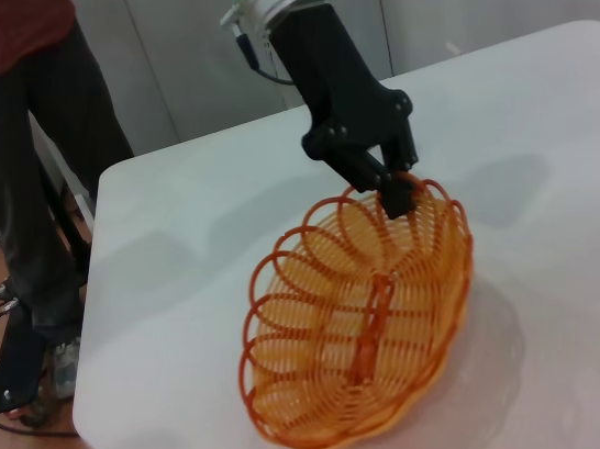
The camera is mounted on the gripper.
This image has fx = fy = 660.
Operator: What's the length of the vector from the basket @ (362, 323) to the spot at pixel (68, 264) in m? Just the number.
Robot: 1.398
Operator: How far is the spot at pixel (148, 119) beyond the spot at pixel (41, 181) as seen from the camera in m? Just the number.
Robot: 0.554
Operator: Give me the depth of the spot at pixel (355, 405). (in m) Just the number.
Robot: 0.365
